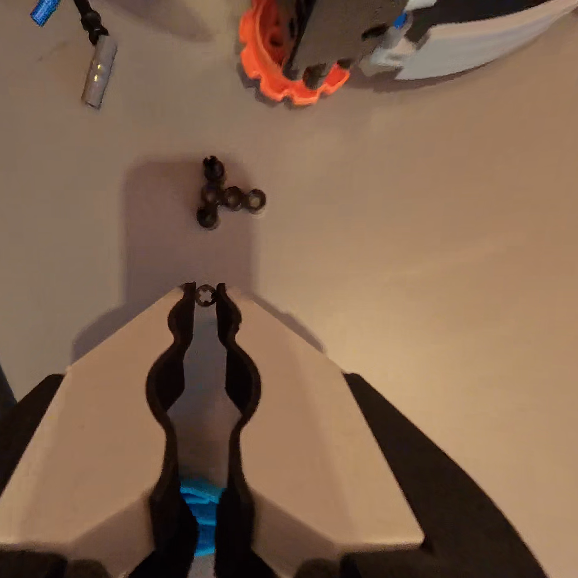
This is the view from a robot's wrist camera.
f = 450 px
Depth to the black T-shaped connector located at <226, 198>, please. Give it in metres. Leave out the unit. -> 0.161
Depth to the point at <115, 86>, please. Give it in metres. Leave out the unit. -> 0.166
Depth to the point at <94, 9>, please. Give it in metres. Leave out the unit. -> 0.166
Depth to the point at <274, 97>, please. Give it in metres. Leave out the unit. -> 0.156
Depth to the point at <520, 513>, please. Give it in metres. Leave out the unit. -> 0.169
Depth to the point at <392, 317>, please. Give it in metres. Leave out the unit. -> 0.169
